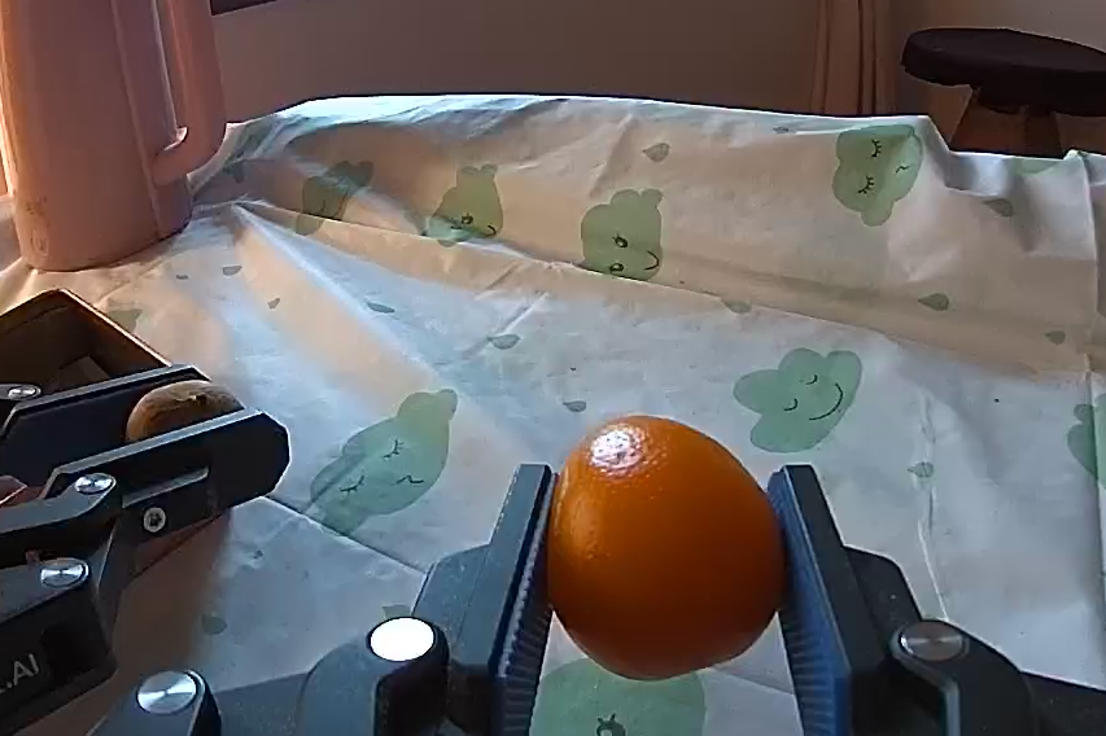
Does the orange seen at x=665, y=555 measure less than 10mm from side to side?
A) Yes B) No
B) No
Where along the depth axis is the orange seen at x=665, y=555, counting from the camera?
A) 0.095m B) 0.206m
A) 0.095m
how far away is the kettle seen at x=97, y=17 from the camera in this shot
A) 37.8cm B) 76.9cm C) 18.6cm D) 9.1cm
A) 37.8cm
